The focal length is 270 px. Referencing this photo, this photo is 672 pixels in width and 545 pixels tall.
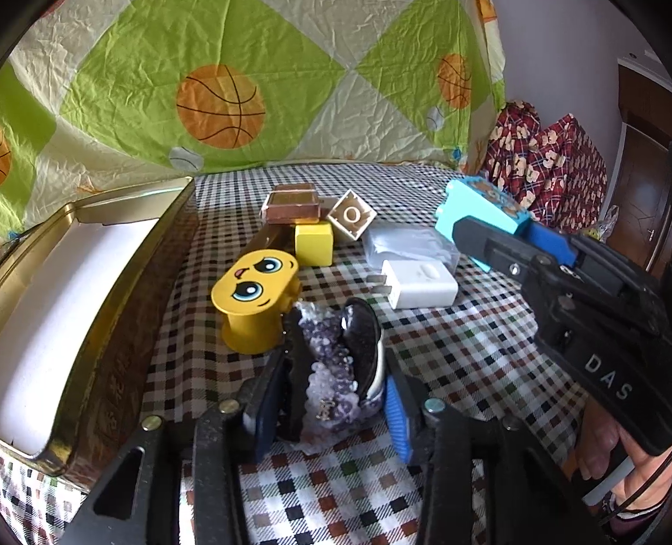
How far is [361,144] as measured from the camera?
20.13 inches

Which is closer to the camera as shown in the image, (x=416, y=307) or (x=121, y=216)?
(x=416, y=307)

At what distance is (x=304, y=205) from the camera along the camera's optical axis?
0.199 m

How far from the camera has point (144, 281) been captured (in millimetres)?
124

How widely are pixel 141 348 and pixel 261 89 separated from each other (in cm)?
43.3

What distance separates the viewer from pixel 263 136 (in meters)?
0.416

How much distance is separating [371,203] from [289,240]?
0.557 ft

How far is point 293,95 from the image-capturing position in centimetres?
39.3

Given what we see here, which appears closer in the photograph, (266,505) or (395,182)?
(266,505)

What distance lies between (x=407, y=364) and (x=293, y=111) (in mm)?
453

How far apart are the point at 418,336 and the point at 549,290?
0.097 meters

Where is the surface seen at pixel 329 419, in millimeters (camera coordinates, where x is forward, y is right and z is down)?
(84, -2, 52)

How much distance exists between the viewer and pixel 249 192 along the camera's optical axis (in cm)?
35.3

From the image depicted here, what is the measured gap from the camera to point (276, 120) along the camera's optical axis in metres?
0.408

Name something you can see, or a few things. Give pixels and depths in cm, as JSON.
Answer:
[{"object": "amethyst geode", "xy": [335, 364], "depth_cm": 9.9}]

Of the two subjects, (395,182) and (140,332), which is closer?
(140,332)

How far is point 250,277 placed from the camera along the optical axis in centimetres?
14.2

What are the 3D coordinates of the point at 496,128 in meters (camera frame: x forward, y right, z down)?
(0.648, 0.511, -0.470)
